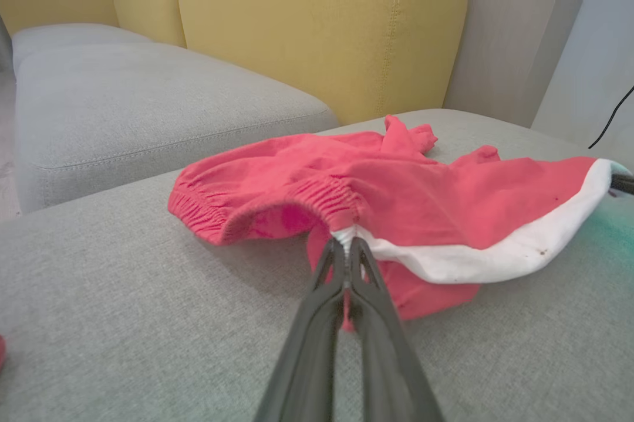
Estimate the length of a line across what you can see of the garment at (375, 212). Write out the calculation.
Real size ~ 23.6 cm
Opposite edges: (181, 173), (559, 250)
Size in pixels = sqrt((559 - 181)**2 + (250 - 173)**2) = 386 px
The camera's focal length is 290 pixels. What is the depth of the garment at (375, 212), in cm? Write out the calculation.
Depth = focal length * real size / size in pixels = 290 * 23.6 / 386 = 17.7 cm
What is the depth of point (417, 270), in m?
0.123
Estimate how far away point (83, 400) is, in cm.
11.0
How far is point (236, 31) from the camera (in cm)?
90.4
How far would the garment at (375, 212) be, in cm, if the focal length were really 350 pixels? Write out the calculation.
Depth = focal length * real size / size in pixels = 350 * 23.6 / 386 = 21.4 cm
